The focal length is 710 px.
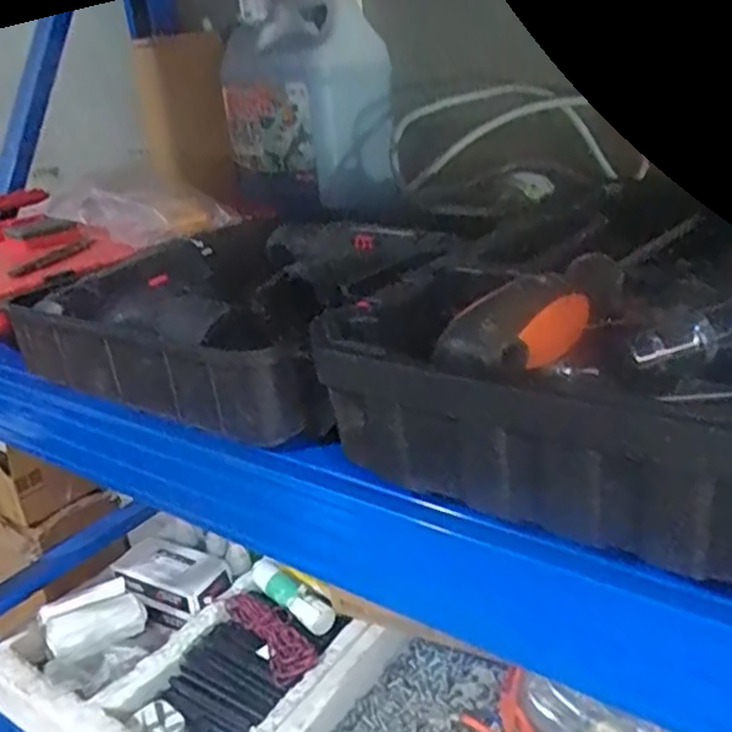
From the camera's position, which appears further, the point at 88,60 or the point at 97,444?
the point at 88,60

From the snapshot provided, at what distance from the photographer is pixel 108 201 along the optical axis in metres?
0.599

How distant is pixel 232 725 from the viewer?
0.646m

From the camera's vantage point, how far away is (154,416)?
0.376 m

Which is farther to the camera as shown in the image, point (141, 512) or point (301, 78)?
point (141, 512)

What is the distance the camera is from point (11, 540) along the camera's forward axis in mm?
1194

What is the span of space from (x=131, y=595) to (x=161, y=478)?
0.452 m

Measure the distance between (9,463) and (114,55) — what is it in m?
0.648

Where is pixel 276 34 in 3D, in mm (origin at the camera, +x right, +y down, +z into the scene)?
(-79, -292, 625)

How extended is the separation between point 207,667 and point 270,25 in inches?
23.99

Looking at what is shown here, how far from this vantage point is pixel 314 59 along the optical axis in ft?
1.860

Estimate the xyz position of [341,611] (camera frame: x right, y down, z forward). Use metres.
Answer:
(-0.025, 0.246, 0.714)

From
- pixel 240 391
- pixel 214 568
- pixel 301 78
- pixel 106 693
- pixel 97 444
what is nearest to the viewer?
pixel 240 391

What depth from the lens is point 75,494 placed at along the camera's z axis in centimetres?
119.2

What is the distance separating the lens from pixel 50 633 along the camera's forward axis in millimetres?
713

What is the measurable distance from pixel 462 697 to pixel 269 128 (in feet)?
1.809

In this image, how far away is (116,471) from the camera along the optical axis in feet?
1.295

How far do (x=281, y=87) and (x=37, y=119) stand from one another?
265 millimetres

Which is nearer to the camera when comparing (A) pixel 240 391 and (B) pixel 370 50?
(A) pixel 240 391

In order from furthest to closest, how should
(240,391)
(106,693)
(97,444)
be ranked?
(106,693) → (97,444) → (240,391)

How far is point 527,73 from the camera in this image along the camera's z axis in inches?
29.26

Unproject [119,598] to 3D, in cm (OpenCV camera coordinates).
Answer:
(-26.5, 24.9, 76.3)

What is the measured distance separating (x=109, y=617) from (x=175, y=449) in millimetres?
465
